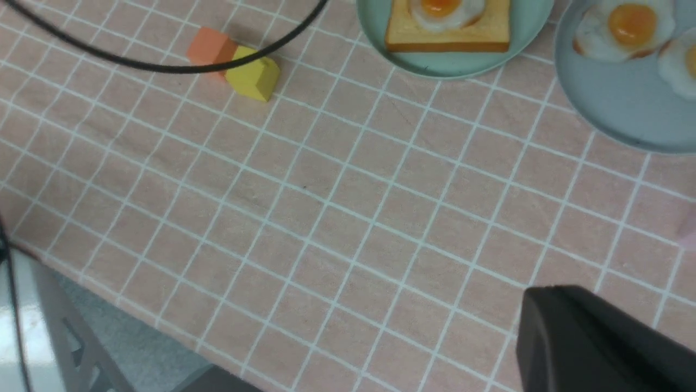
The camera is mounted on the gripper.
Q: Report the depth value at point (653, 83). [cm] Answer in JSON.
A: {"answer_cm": 43.1}
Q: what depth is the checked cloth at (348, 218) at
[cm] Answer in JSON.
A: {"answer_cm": 45.4}
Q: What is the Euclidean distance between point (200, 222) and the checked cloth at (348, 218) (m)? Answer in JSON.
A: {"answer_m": 0.146}
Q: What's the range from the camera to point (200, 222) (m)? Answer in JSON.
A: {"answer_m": 0.480}
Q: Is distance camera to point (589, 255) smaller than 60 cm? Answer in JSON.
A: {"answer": true}
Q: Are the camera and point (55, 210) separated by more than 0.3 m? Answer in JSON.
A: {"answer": true}
